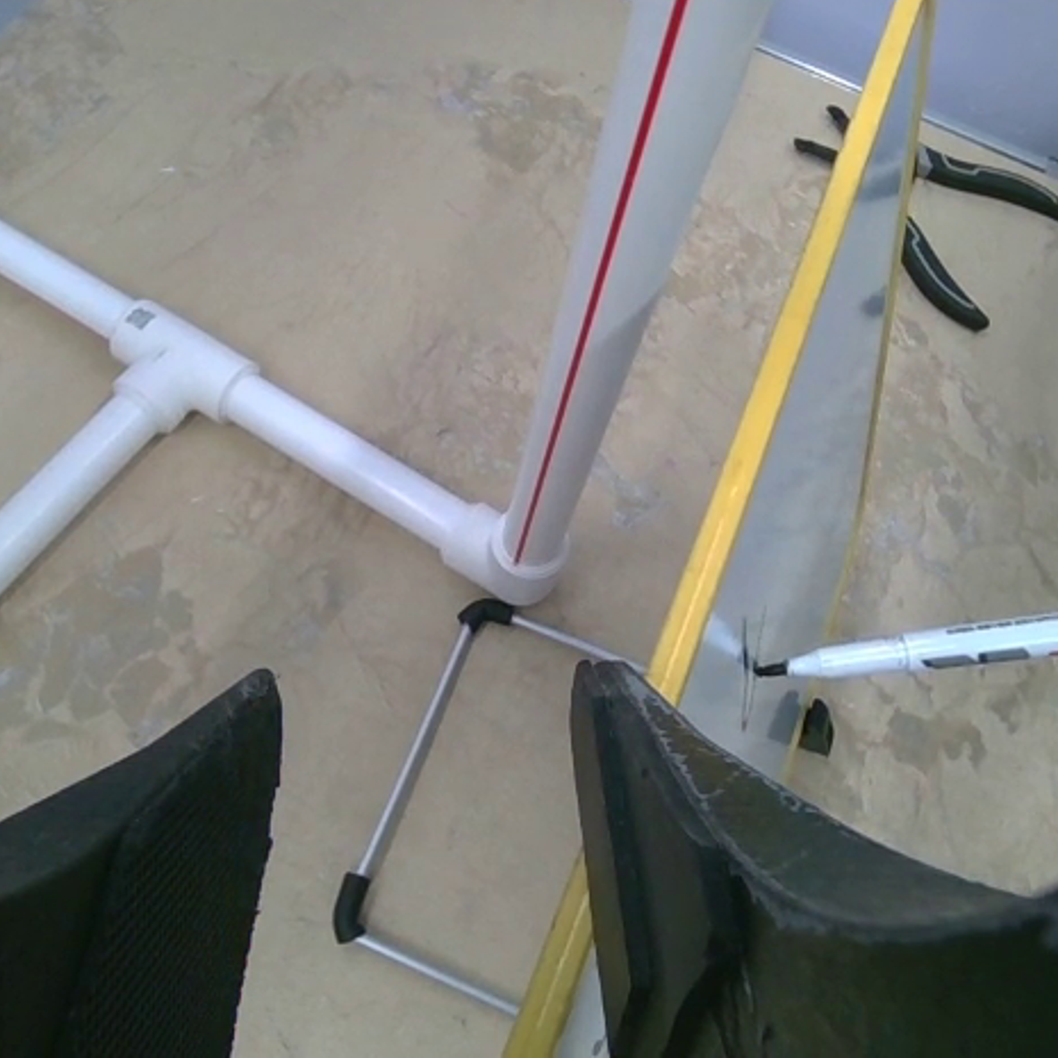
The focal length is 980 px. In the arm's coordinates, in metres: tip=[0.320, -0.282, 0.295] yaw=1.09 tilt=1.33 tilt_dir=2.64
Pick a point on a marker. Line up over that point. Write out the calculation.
Marker: pixel (1045, 635)
Going straight down, the gripper lands at: (422, 906)
Error right in the image ≈ 0.146 m
Error up in the image ≈ 0.036 m
Image right, in the arm's axes = (cos(yaw), sin(yaw)) = (cos(1.09), sin(1.09)) = (0.462, 0.887)
Image up, in the arm's axes = (-sin(yaw), cos(yaw)) = (-0.887, 0.462)
Move = error right * image right + error up * image up = 0.146 * (0.462, 0.887) + 0.036 * (-0.887, 0.462) = (0.036, 0.146) m
New position = tip + move = (0.320, -0.282) + (0.036, 0.146) = (0.356, -0.136) m
Length of the move = sqrt(0.036^2 + 0.146^2) = 0.150 m
Lined up before the move (within 0.02 m)? 0.150 >= 0.02, so no
